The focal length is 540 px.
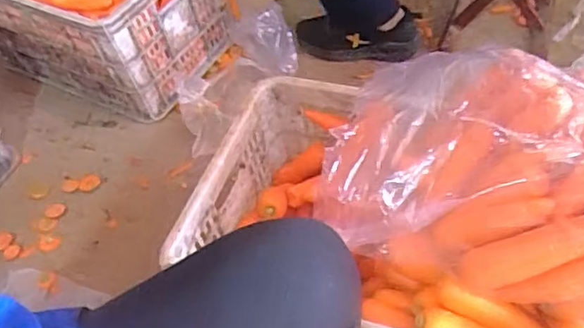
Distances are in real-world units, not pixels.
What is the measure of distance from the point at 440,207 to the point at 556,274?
134 mm

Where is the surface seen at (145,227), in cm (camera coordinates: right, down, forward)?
(-27.2, 12.2, 105.6)

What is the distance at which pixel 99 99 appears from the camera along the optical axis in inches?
50.32

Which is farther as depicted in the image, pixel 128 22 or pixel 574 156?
pixel 128 22

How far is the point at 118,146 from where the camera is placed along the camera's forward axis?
120.0 cm

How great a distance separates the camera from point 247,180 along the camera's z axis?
0.848 meters

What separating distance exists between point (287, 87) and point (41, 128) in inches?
28.03

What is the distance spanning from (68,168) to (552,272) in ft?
3.319

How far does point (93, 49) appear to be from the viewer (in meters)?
1.114

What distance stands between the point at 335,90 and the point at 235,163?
18.2cm

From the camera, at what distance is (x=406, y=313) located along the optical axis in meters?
0.622

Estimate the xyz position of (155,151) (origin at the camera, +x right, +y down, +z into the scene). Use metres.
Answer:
(-0.278, -0.024, 1.171)

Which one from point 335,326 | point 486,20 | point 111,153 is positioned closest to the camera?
point 335,326

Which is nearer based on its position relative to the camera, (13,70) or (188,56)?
(188,56)

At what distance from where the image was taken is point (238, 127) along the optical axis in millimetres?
783

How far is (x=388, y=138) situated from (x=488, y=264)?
17.0 centimetres

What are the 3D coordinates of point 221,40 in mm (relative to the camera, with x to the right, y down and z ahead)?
(-157, -282, 1293)

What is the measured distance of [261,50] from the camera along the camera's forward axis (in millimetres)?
1198

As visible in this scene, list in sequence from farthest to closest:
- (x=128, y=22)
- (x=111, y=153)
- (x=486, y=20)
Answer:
(x=486, y=20)
(x=111, y=153)
(x=128, y=22)

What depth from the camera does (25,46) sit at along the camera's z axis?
127.0 cm

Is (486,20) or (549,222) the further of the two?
(486,20)

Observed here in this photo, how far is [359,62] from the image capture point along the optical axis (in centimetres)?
122.7

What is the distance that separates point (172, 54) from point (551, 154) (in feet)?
2.915
